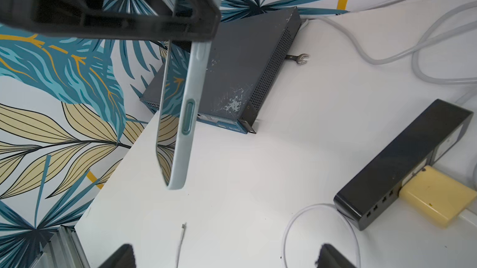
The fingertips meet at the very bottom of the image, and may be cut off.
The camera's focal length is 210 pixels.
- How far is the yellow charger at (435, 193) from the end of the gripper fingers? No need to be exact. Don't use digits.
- Twenty-four centimetres.
